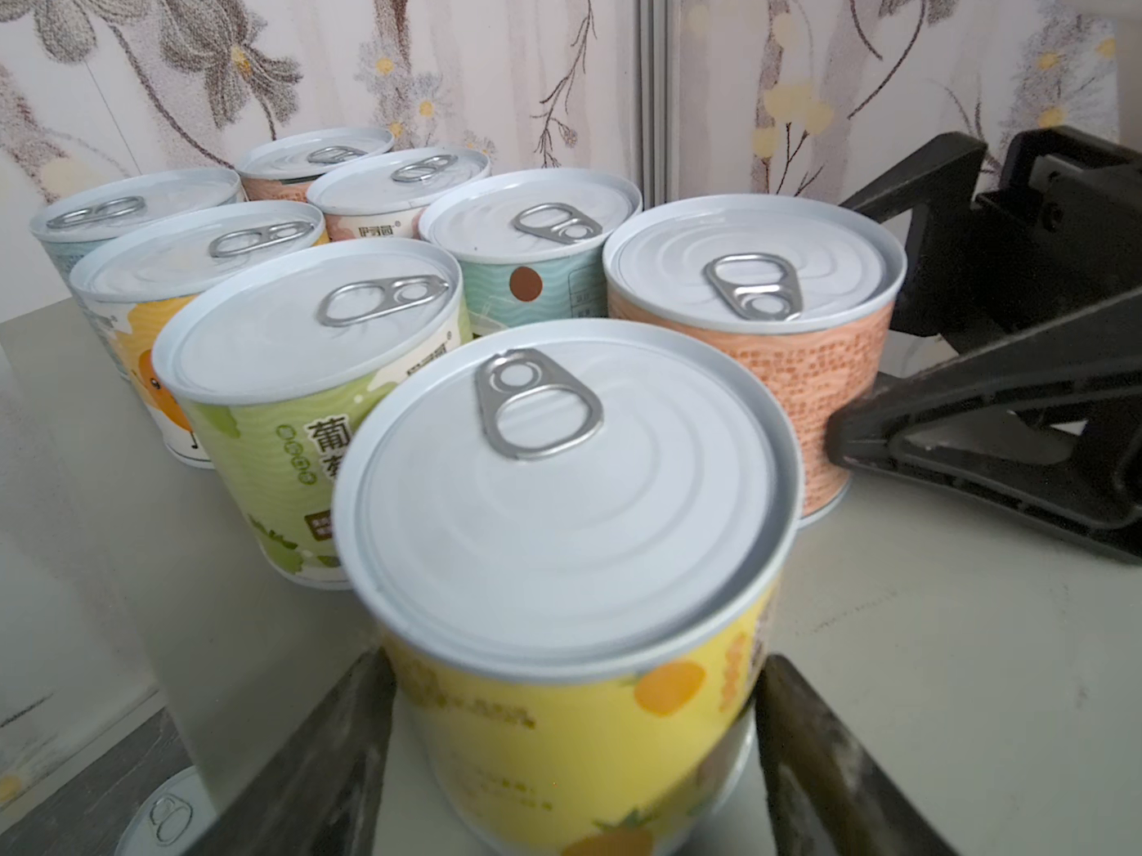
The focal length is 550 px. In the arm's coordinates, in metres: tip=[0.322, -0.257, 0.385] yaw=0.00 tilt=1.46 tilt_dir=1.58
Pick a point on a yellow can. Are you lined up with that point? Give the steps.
Yellow can: pixel (578, 732)
Going straight down, the gripper lands at: (567, 675)
Offset right in the image ≈ 0.003 m
Offset up in the image ≈ -0.018 m
Image right, in the arm's axes = (cos(yaw), sin(yaw)) = (cos(0.00), sin(0.00)) = (1.000, 0.000)
Image up, in the arm's axes = (-sin(yaw), cos(yaw)) = (0.000, 1.000)
Move = offset right · image right + offset up · image up = 0.003 · (1.000, 0.000) + (-0.018) · (0.000, 1.000) = (0.003, -0.018) m
New position = tip + move = (0.322, -0.257) + (0.003, -0.018) = (0.325, -0.275) m
Length of the move = √(0.003² + (-0.018)²) = 0.018 m
Lined up (within 0.02 m)? 0.018 < 0.02, so yes
